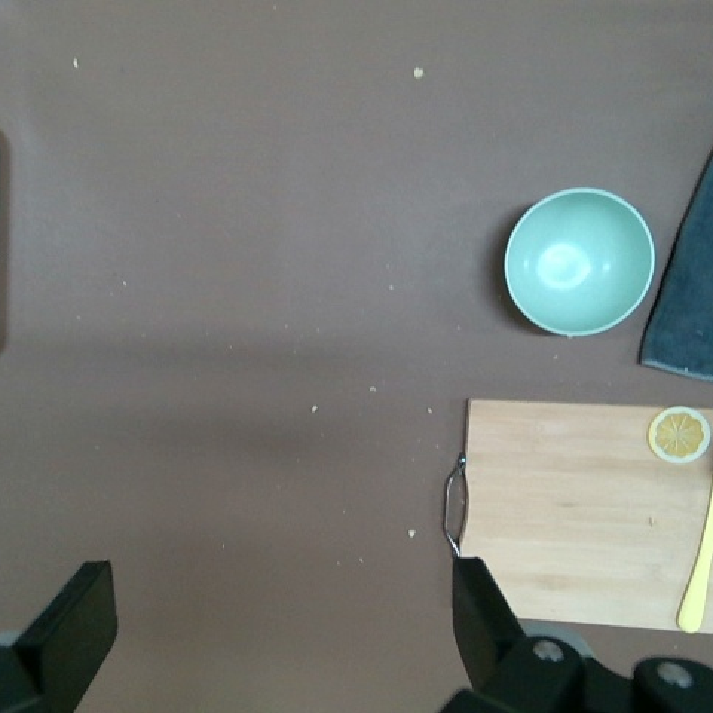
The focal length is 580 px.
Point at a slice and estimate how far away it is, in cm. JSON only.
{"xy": [681, 434], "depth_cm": 57.2}
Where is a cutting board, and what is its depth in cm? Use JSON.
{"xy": [584, 526], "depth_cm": 59.4}
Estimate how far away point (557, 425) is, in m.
0.585
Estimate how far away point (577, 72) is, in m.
0.555
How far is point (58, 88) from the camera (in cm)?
60.9
